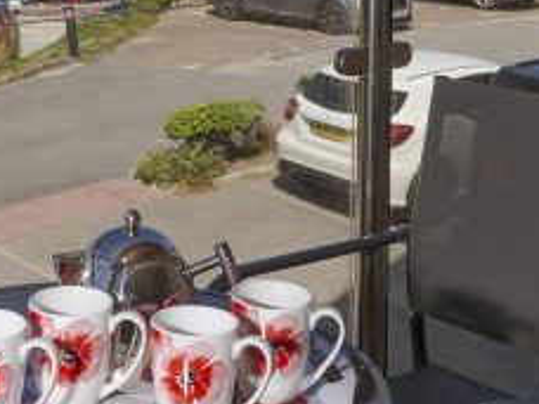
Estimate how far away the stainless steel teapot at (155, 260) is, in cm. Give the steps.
Edges: (71, 251), (225, 307)
Real size ≈ 18.1 cm
Size in pixels = √((225 - 71)² + (307 - 251)²) = 164 px
Focal length ≈ 1330 px
Distance = focal length × real size / size in pixels = 1330 × 18.1 / 164 = 146.8 cm
